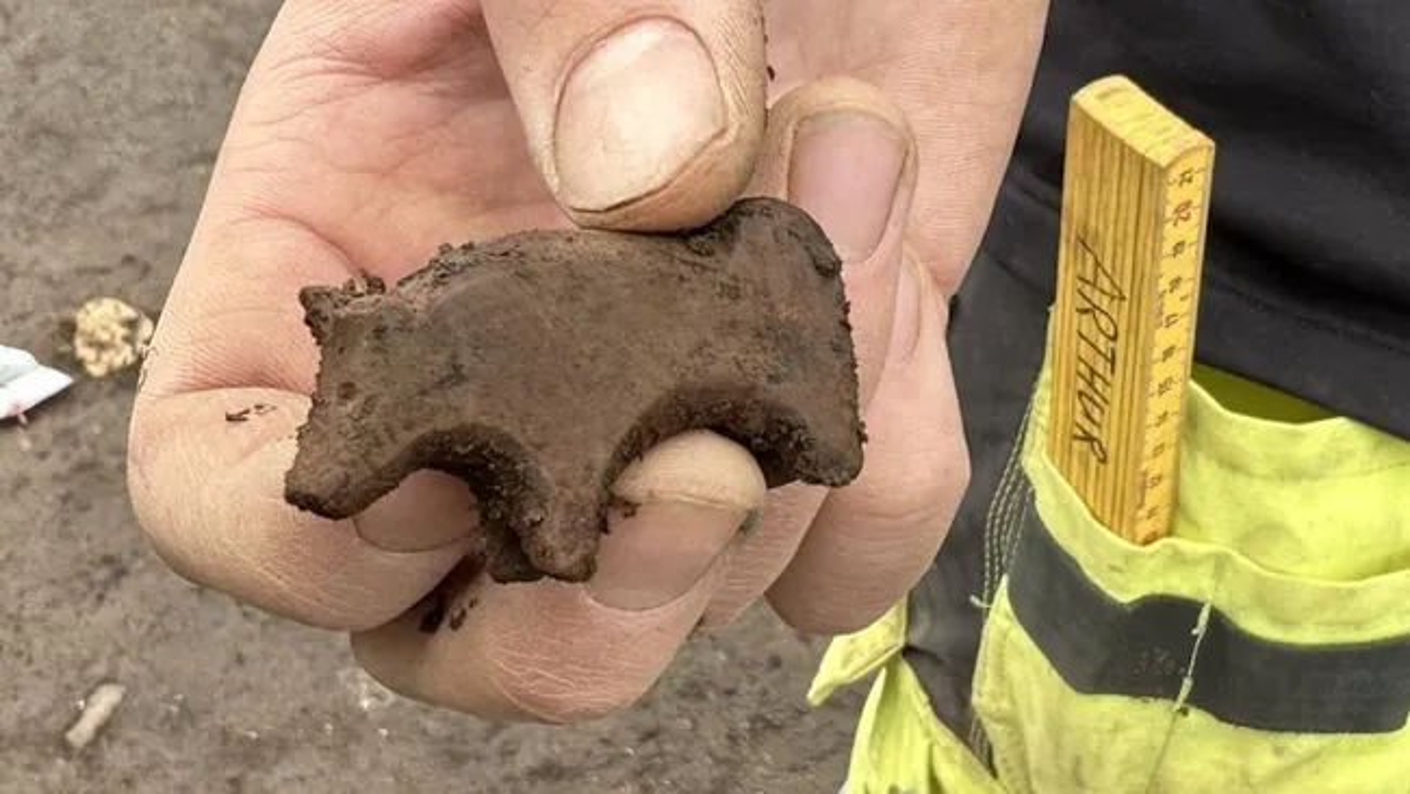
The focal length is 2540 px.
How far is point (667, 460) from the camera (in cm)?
56.1
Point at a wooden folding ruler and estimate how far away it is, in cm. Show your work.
Position in the image: (1126, 302)
Endpoints: (1122, 536), (1135, 85)
Size in pixels = sqrt((1135 - 1122)^2 + (536 - 85)^2) = 451 px
Actual size ≈ 12.5 cm
Distance = focal length * actual size / size in pixels = 2540 * 12.5 / 451 = 70.4 cm
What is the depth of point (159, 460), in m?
0.628
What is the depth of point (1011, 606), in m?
0.797
